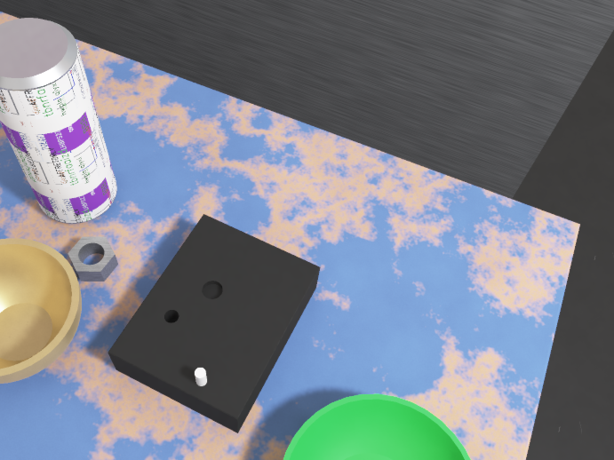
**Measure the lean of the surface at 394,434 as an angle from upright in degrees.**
43

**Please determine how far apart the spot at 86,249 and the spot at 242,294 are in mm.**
111

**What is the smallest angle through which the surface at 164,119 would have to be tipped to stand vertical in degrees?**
90

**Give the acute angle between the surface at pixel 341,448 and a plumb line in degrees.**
54

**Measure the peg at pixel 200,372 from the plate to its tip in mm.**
13

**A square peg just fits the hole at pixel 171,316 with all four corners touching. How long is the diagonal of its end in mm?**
8

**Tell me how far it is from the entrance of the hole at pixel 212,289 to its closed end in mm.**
4

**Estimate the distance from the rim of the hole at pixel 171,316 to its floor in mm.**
13

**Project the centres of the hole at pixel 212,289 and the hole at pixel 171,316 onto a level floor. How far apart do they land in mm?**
29

